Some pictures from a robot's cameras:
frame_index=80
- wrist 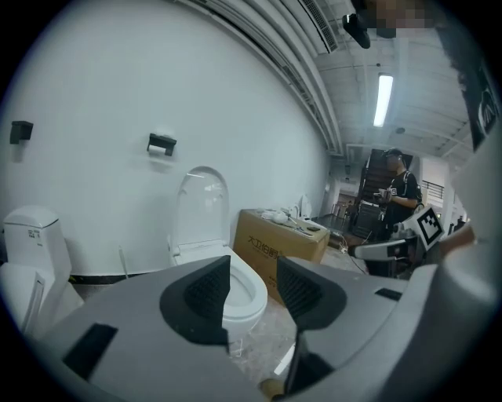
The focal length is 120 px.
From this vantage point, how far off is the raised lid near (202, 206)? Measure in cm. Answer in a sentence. I'd say 71.3 cm.
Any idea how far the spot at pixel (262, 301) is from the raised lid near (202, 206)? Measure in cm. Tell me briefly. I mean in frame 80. Roughly 60.9 cm in a straight line.
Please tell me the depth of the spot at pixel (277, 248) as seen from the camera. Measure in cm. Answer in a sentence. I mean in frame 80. I'd estimate 88.0 cm.
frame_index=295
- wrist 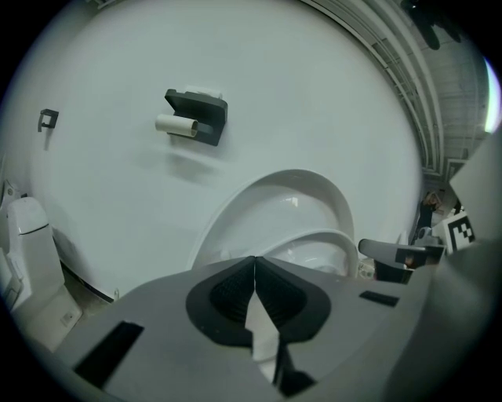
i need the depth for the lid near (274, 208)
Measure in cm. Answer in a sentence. It's 19.8 cm away.
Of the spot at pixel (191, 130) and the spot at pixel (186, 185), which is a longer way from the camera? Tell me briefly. The spot at pixel (186, 185).
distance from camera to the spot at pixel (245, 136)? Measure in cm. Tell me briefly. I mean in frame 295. Roughly 33.9 cm.
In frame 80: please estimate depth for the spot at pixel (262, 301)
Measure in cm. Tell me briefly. Maybe 41.5 cm.
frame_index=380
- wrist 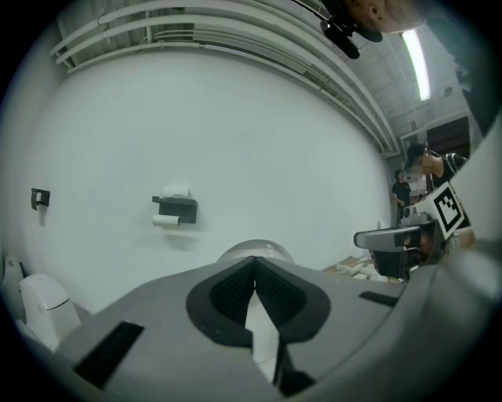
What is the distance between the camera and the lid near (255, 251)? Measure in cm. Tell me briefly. Around 38.1 cm.
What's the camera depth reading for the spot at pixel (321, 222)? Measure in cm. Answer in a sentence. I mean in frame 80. It's roughly 342.5 cm from the lens.
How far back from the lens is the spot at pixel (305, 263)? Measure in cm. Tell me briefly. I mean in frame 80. About 7.7 cm.
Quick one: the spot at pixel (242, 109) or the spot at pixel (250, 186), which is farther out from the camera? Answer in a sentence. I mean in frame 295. My answer is the spot at pixel (242, 109).
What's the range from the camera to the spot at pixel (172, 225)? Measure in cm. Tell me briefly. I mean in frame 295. Estimated at 34.1 cm.
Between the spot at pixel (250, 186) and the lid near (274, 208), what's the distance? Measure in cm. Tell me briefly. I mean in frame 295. About 6.8 cm apart.
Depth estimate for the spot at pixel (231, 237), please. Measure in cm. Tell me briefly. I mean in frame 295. 17.3 cm from the camera.
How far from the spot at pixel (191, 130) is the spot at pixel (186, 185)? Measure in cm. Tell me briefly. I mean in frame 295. Roughly 16.5 cm in a straight line.
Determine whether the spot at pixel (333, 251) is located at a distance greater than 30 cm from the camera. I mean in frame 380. yep
